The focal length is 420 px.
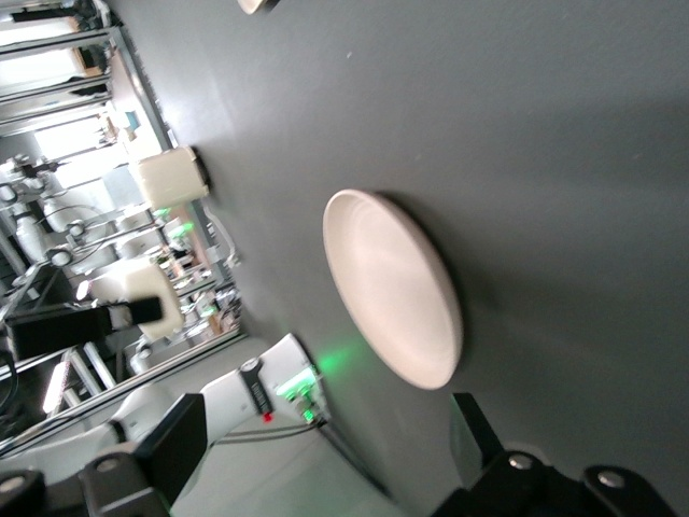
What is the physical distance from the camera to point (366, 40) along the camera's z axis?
0.295 metres

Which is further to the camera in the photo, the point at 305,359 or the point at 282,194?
the point at 305,359

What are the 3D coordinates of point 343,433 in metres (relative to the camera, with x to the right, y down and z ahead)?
(-0.007, 0.380, 0.912)

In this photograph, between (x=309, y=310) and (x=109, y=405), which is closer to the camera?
(x=309, y=310)

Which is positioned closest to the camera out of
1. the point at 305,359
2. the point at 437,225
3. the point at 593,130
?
the point at 593,130

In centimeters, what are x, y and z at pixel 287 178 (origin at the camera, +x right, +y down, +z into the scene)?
(-7.8, -10.7, 54.7)

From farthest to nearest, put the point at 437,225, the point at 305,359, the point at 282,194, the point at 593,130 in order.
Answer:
1. the point at 305,359
2. the point at 282,194
3. the point at 437,225
4. the point at 593,130

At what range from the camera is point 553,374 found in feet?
0.884

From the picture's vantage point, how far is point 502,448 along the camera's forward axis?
0.116 m

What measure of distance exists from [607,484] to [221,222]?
113.3cm

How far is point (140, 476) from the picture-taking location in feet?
0.336

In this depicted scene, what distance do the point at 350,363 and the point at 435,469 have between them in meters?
0.194

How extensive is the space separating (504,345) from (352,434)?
2.032ft

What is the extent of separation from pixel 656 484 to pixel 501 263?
0.151m

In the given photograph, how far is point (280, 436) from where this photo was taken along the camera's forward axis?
0.985m

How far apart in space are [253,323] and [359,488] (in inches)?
28.57

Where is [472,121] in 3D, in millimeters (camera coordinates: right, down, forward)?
(73, -81, 242)

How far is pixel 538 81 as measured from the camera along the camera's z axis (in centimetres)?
19.7

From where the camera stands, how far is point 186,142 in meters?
1.093

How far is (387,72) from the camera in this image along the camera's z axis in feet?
0.952

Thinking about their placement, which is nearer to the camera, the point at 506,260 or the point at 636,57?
the point at 636,57

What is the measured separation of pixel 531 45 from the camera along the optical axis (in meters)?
0.193

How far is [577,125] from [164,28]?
0.844 metres
